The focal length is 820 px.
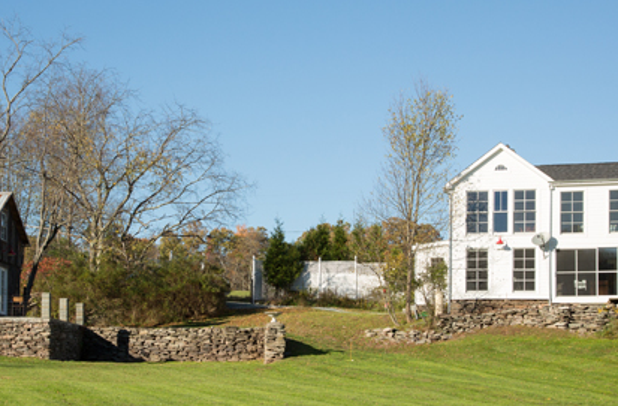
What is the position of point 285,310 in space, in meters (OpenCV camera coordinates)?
(-1.05, 4.66, 35.71)

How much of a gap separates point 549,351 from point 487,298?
5.07m

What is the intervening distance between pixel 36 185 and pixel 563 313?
2648 centimetres

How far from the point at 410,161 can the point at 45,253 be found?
24.3 m

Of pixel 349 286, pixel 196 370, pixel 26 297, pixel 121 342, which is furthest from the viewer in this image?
pixel 349 286

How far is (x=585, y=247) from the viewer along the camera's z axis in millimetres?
29613

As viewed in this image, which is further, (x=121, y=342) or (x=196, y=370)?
(x=121, y=342)

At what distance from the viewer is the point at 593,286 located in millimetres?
29472

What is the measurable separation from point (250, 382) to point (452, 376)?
5.58 m

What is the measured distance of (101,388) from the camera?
15.8 metres

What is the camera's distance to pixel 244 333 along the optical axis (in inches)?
1040

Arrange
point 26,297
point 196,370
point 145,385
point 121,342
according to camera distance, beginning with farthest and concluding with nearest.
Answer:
point 26,297 > point 121,342 > point 196,370 > point 145,385

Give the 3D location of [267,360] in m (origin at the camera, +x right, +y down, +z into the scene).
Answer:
(-1.26, 4.68, 24.58)

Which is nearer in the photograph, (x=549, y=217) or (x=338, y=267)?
(x=549, y=217)

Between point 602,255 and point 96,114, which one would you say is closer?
point 602,255

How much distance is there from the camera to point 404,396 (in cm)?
1768

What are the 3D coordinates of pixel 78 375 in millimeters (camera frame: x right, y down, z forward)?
(-5346, 4000, 18834)

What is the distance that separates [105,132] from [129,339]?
10.8 m

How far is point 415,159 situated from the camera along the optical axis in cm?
3057

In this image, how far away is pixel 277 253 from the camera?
41.4 m

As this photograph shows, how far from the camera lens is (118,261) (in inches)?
1309

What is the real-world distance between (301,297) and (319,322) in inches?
330

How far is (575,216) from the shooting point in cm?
2986
